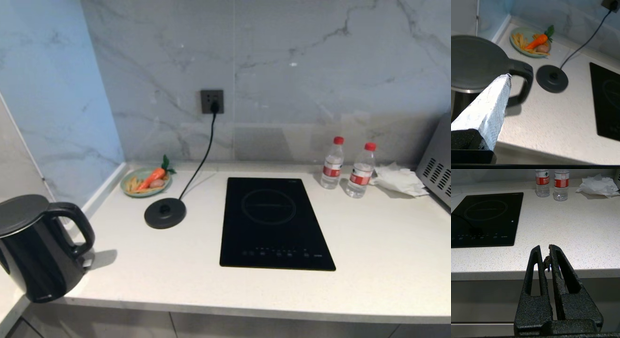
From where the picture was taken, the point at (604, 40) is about 79.2cm away.
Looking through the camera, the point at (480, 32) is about 42.8cm away.
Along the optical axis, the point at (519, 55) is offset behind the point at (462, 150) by 59.9cm.
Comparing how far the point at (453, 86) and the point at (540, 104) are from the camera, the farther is the point at (540, 104).
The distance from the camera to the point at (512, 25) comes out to 77.8cm.
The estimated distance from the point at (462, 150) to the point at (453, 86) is 18.8cm.
